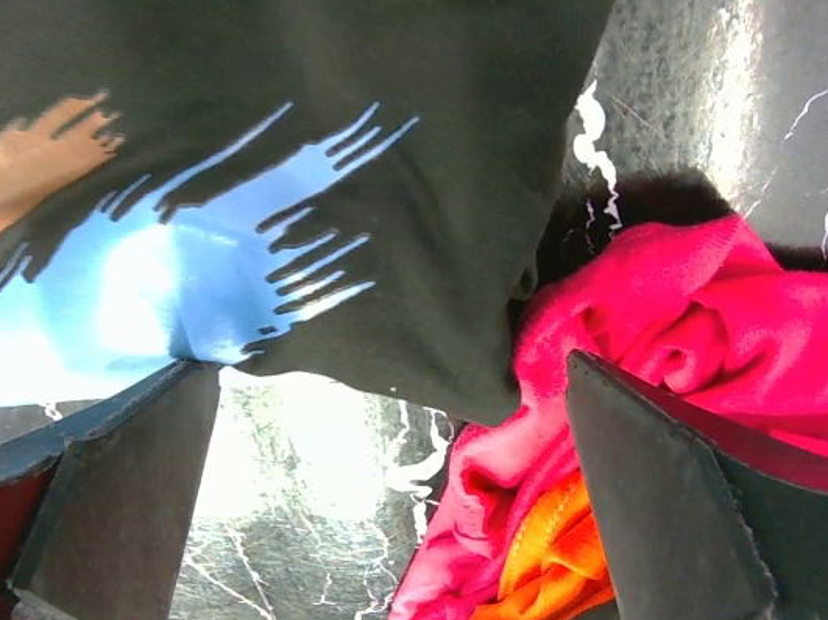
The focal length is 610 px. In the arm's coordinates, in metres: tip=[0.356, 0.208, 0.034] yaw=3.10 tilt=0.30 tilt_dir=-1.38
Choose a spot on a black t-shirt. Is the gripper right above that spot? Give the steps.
Black t-shirt: at (248, 139)
Where the gripper would land: (394, 306)
Error right in the image ≈ -0.026 m
Error up in the image ≈ 0.056 m
Image right, in the arm's axes = (cos(yaw), sin(yaw)) = (cos(3.10), sin(3.10)) = (-0.999, 0.042)
Image up, in the arm's axes = (-sin(yaw), cos(yaw)) = (-0.042, -0.999)
Move = error right × image right + error up × image up = -0.026 × (-0.999, 0.042) + 0.056 × (-0.042, -0.999) = (0.024, -0.057) m
Target = tip + move = (0.356, 0.208) + (0.024, -0.057) = (0.380, 0.151) m
Distance to move = √(0.024² + (-0.057)²) = 0.062 m
Lined up (within 0.02 m)? 0.062 ≥ 0.02, so no
